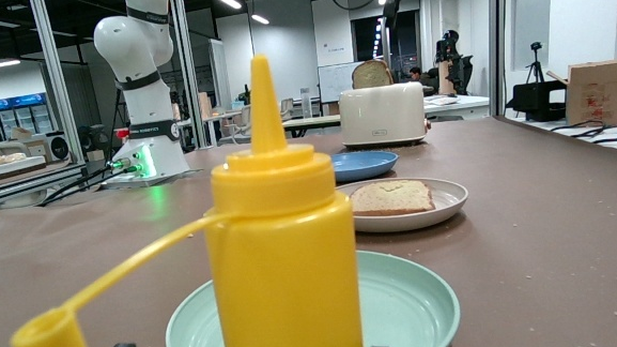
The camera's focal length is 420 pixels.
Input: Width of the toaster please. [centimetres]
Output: 15.5
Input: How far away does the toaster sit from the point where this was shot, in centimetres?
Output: 111.6
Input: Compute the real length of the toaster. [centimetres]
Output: 23.1
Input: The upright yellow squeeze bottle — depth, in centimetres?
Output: 11.3
